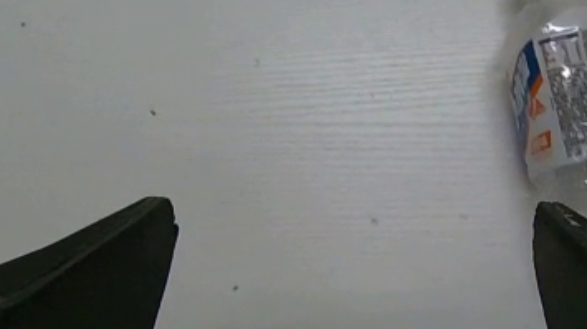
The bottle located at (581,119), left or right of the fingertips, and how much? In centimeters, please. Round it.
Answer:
right 11 centimeters
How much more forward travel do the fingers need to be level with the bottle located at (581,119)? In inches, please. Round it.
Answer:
6 inches
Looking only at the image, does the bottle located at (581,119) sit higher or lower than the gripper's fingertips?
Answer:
higher
